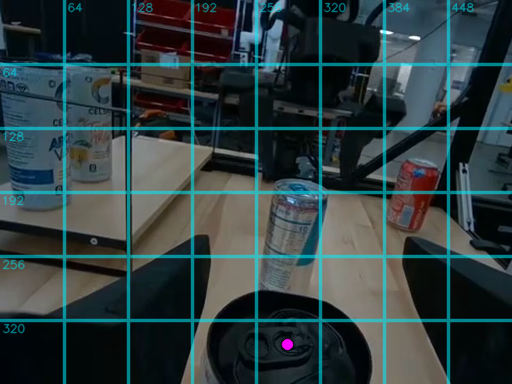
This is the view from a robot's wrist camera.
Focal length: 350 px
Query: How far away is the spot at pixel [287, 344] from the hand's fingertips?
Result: ~0.032 m
